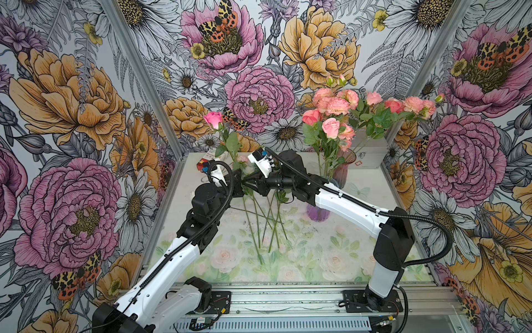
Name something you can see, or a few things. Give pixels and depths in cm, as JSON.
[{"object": "dark pink glass vase", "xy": [340, 170], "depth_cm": 98.2}]
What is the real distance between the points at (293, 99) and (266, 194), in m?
0.557
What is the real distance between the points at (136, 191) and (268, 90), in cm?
72.5
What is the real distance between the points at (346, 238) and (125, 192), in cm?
92.3
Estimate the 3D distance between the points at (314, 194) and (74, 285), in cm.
73.3
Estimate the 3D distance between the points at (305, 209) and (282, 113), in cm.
49.4
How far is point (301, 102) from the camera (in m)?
1.027
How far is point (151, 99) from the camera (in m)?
0.969
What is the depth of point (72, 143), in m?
0.595
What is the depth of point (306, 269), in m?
0.830
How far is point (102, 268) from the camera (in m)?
0.699
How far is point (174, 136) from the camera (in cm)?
115.6
